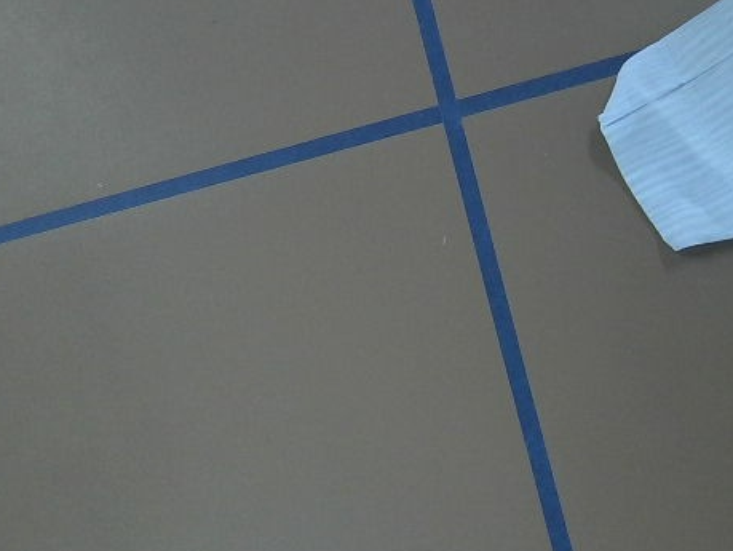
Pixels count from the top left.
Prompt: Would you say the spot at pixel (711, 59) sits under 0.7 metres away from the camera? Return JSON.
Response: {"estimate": true}

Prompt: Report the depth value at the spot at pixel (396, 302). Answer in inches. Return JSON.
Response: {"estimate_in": 15.7}

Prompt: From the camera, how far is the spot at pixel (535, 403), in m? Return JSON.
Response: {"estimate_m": 0.384}

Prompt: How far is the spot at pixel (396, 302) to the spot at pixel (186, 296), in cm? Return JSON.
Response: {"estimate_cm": 11.8}

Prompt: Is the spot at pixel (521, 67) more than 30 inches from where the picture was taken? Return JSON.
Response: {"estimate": false}

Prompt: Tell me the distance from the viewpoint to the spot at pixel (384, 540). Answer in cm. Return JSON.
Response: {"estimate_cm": 39.3}

